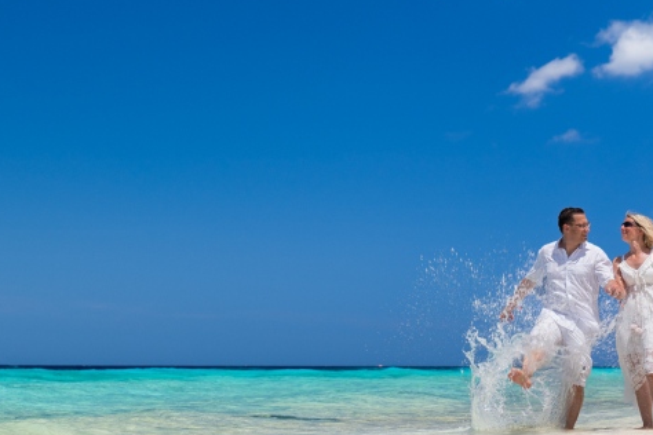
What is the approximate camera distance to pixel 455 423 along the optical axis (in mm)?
10818

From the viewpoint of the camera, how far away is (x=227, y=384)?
28.4 m

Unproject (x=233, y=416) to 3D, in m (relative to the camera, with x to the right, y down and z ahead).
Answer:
(-1.42, 3.04, 13.31)

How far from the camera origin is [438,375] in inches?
1851

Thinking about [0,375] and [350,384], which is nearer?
[350,384]

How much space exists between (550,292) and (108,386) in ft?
61.9

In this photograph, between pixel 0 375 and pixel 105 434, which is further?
pixel 0 375

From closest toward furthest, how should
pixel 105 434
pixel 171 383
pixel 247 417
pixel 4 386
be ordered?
1. pixel 105 434
2. pixel 247 417
3. pixel 4 386
4. pixel 171 383

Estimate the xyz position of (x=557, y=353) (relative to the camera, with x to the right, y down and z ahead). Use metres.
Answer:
(2.17, 1.29, 8.47)

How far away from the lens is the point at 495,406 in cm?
894

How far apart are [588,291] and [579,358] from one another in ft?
2.11

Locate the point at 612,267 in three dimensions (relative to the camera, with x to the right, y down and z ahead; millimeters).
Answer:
(2722, 487, 8611)

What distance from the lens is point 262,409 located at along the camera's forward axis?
15.0m

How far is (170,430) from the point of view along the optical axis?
10894mm

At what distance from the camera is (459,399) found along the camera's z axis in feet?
58.0

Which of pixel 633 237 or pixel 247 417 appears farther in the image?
pixel 247 417

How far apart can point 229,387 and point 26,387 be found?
19.6 feet

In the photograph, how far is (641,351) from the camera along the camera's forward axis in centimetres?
839

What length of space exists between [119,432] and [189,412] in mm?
3662

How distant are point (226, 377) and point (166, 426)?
87.0 ft

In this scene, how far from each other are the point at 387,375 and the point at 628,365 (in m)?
42.0

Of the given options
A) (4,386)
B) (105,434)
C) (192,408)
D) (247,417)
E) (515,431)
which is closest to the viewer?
(515,431)

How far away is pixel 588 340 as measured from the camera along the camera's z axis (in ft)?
27.8
